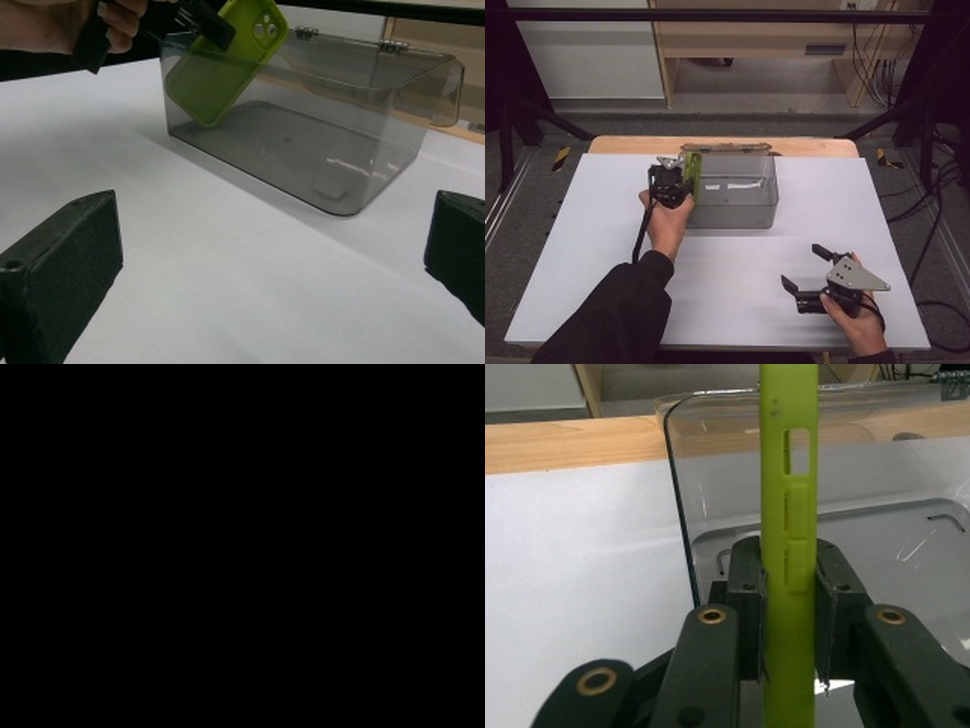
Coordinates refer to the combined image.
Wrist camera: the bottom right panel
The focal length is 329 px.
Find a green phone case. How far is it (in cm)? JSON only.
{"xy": [789, 547], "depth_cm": 9.1}
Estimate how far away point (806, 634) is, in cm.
9.2
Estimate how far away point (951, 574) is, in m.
0.223
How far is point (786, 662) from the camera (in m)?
0.092
